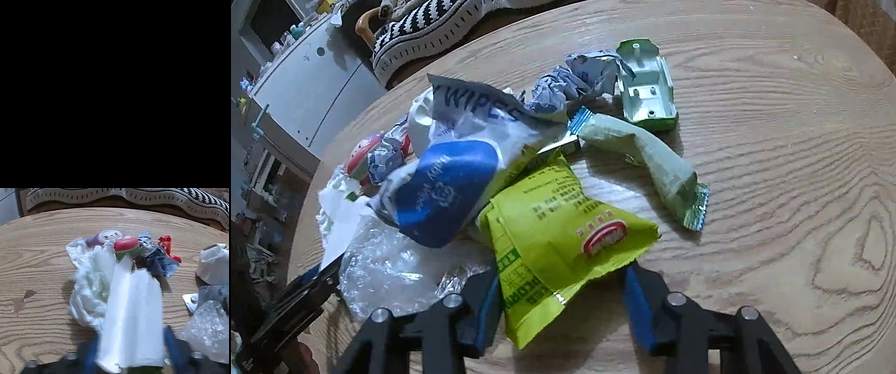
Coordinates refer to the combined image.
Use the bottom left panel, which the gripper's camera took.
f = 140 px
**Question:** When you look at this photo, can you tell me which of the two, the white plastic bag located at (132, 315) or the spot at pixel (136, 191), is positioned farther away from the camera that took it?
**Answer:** The spot at pixel (136, 191).

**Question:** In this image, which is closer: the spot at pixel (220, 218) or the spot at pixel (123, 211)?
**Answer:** The spot at pixel (123, 211).

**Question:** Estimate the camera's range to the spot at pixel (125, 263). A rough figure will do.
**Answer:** 148 millimeters.

